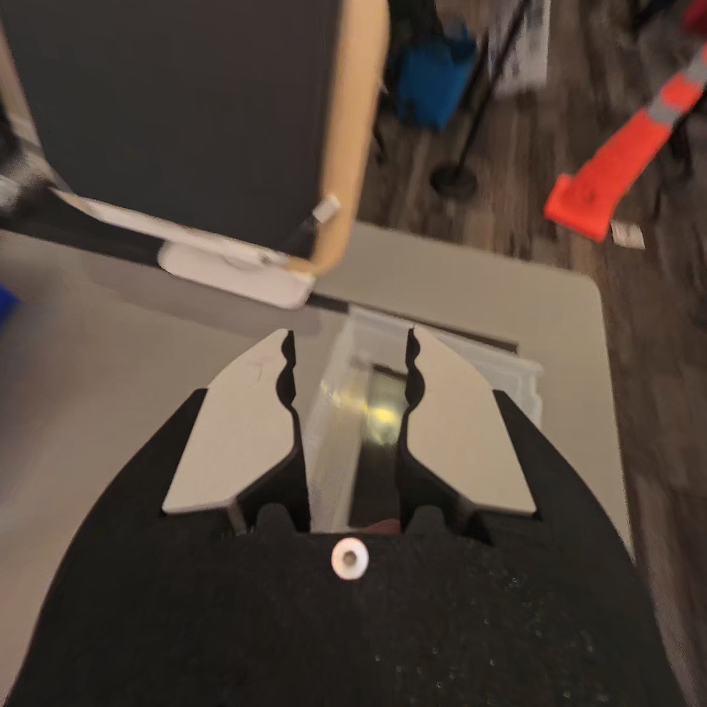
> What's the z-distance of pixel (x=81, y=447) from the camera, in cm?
34.4
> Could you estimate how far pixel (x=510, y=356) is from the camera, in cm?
31.2
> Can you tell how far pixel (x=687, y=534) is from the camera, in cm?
98.0
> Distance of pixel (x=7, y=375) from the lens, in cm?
37.0
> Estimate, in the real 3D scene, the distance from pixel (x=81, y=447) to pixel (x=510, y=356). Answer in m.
0.493
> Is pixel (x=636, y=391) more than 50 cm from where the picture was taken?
yes
